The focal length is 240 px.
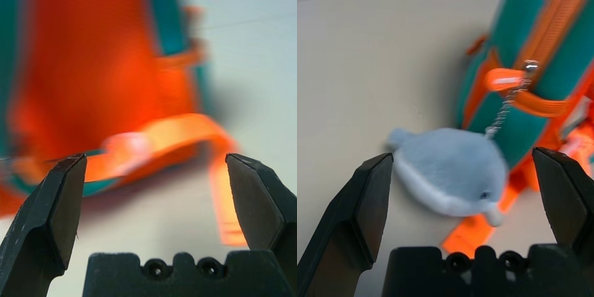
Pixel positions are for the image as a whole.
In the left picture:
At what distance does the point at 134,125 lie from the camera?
219mm

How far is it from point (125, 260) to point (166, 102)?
0.563 ft

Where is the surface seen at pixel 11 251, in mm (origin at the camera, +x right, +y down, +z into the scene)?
(-38, 29, 66)

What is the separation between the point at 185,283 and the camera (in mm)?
58

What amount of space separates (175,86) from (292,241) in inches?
6.35

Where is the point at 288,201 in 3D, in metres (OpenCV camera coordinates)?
(0.048, 0.018, 0.085)

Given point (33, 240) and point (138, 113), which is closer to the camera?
point (33, 240)

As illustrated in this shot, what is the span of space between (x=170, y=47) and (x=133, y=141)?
0.085 m

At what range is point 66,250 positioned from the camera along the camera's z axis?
0.090 metres

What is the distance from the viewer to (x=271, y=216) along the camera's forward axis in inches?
3.40

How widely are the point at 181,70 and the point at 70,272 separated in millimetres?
206

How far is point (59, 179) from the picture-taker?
0.302 ft

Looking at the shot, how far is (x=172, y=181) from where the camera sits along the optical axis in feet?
0.859

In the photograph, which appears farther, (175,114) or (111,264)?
(175,114)

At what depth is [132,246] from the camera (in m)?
0.222

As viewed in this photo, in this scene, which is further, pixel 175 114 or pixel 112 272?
pixel 175 114

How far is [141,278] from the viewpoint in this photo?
2.33 inches
